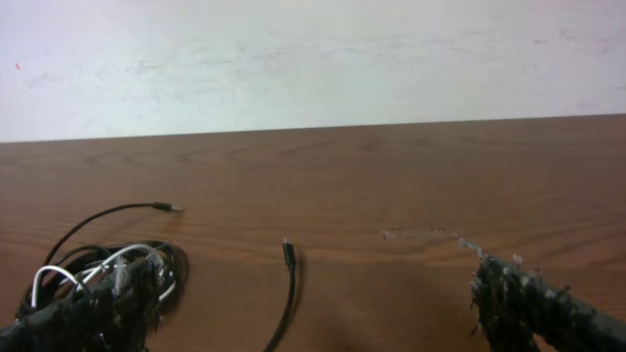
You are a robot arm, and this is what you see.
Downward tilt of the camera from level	32°
